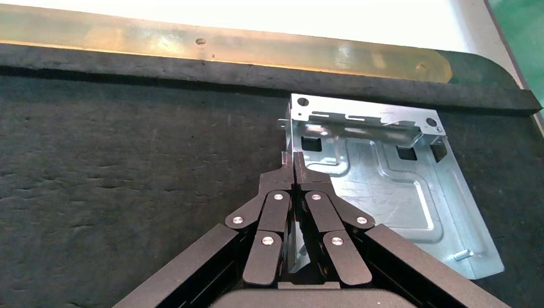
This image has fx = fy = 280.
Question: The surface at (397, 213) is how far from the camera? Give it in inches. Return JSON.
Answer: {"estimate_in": 6.5}

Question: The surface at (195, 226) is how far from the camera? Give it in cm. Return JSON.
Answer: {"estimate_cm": 15.7}

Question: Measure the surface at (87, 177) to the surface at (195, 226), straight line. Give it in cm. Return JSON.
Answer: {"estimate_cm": 7.1}

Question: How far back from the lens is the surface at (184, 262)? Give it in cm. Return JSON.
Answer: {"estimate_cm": 8.2}

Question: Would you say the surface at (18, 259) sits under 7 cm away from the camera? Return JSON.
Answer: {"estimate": false}

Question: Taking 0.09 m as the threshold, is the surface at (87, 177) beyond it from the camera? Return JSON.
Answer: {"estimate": true}

